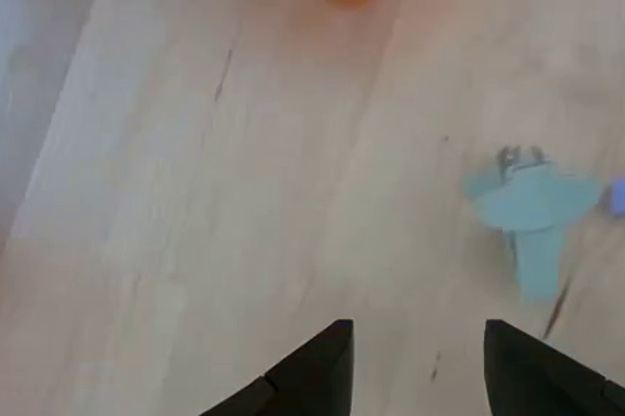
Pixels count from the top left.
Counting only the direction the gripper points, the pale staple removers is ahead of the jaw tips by 1.7 in.
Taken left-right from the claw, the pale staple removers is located 1.5 in right.
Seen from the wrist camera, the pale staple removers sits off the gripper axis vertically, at 0.8 in up.
